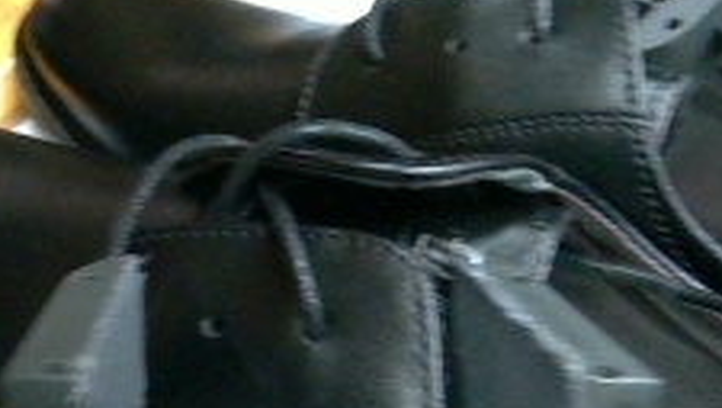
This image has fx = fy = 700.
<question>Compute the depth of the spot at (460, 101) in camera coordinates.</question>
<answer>15.0 cm</answer>
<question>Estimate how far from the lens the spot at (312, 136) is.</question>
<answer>10.8 cm</answer>
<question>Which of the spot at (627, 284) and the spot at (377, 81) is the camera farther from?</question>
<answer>The spot at (377, 81)</answer>
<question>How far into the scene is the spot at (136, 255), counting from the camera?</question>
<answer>10.5 cm</answer>
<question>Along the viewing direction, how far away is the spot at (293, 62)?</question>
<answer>17.4 cm</answer>
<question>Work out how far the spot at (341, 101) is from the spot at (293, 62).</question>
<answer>2.3 cm</answer>
